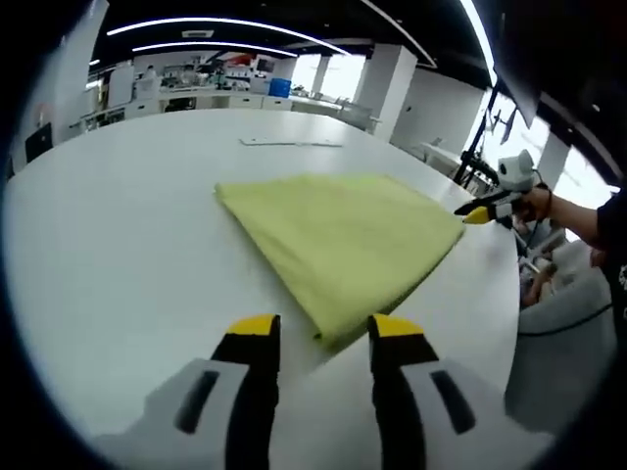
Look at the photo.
- Guess how far point x=263, y=164 is from the lens.
- 13.2 in
- Can you tell if point x=284, y=115 is more than 70 in away from the camera?
- No
- Given 110 in, is point x=304, y=79 nearer the camera than that?
- No
- Depth estimate for point x=174, y=83, please.
- 125.3 in
- How far is point x=312, y=78 from point x=284, y=115?
- 260.3 in
- please estimate depth for point x=312, y=78
- 220.8 in
